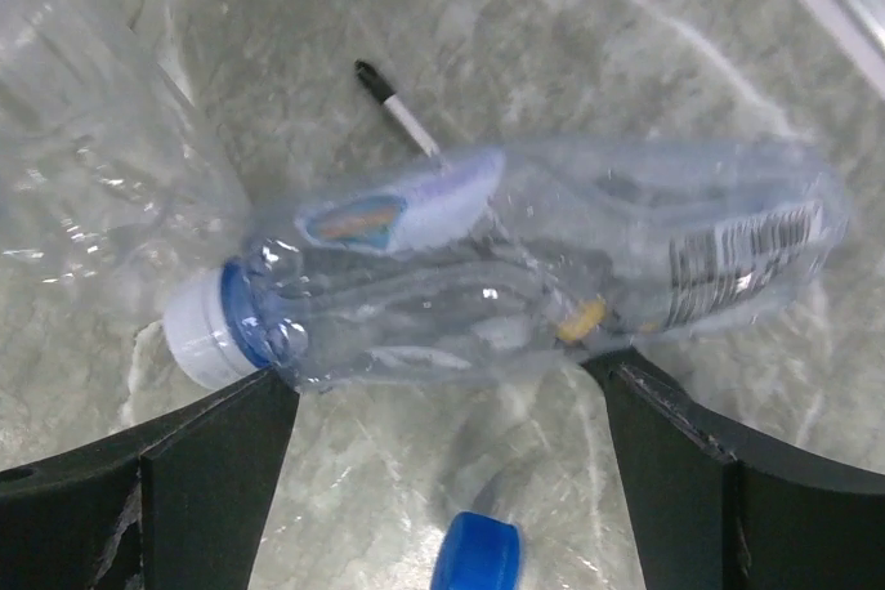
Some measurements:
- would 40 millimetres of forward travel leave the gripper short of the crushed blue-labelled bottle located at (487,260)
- Nope
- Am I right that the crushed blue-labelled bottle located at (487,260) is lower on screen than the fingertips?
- Nope
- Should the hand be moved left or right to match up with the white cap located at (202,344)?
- Left
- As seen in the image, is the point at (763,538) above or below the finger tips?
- Below
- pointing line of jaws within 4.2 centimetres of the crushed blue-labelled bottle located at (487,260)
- Yep
